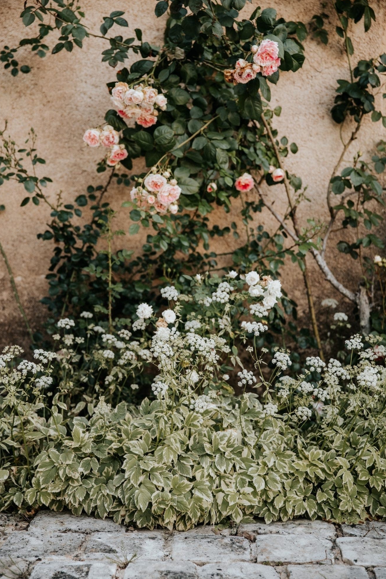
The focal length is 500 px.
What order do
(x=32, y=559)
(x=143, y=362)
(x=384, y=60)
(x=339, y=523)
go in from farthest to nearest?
(x=384, y=60)
(x=143, y=362)
(x=339, y=523)
(x=32, y=559)

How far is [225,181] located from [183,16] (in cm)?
93

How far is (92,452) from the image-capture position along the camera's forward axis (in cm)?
226

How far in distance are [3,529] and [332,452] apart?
1.47 m

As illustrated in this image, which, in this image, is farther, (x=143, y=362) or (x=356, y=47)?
(x=356, y=47)

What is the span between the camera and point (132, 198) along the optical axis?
8.96 feet

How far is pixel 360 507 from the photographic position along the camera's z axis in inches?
86.2

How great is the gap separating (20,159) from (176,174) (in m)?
0.93

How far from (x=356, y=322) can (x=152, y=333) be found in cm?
143

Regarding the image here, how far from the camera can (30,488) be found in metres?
2.16

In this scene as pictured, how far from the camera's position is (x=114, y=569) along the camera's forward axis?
180 centimetres

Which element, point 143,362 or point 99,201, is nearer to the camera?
point 143,362

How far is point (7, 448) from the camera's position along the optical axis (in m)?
2.38

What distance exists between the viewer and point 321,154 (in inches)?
133

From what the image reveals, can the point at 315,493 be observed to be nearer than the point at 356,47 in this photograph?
Yes

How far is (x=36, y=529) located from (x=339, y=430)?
141 cm

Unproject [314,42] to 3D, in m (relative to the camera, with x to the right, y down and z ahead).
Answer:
(0.80, -1.63, 3.26)

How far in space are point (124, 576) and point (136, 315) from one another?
5.06 feet

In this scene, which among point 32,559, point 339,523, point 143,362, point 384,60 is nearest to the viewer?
point 32,559

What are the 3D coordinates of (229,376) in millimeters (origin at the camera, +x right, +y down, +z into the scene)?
(236, 570, 3231)

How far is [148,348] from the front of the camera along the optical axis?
10.3 feet

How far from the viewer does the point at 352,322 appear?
3484 millimetres

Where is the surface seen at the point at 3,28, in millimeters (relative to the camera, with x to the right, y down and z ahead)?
(-1198, -1645, 3126)
